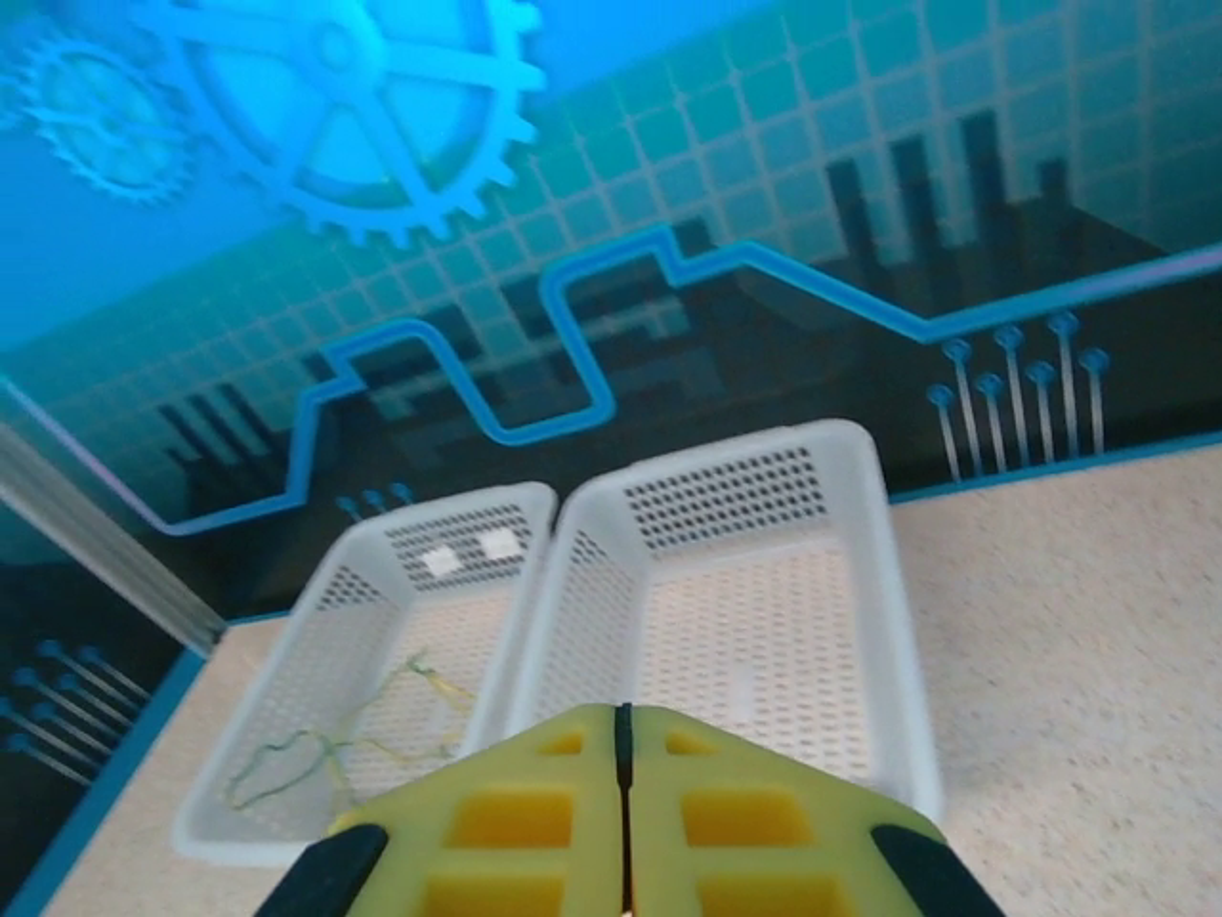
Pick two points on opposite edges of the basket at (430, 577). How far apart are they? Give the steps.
True span ~ 35.3 cm
Edge pixels: (287, 865), (502, 488)
Span in the image = sqrt((502 - 287)**2 + (865 - 488)**2) = 434 px
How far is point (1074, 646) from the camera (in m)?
0.491
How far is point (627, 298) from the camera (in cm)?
59.0
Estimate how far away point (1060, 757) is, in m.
0.446
